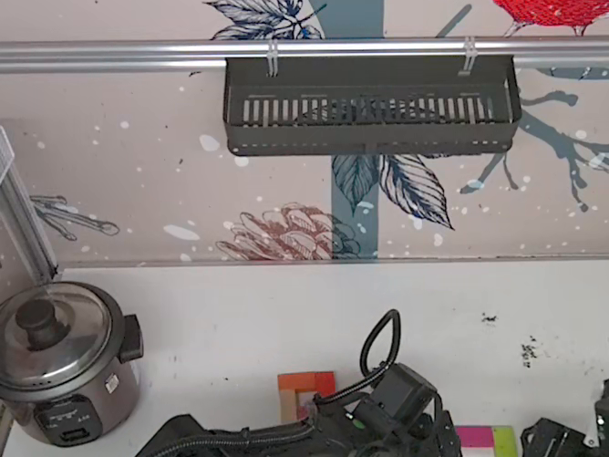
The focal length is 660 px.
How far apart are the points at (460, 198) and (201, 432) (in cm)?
78.5
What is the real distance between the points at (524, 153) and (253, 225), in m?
0.49
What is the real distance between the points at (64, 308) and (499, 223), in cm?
76.5
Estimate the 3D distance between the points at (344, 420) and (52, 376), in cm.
40.1
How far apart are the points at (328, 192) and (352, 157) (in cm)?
8.1
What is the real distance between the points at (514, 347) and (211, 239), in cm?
58.5
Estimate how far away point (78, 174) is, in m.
1.13
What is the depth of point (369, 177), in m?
1.15
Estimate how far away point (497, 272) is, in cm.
126.8
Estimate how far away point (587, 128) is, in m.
1.08
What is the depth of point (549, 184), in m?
1.16
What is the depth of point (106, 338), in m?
0.91
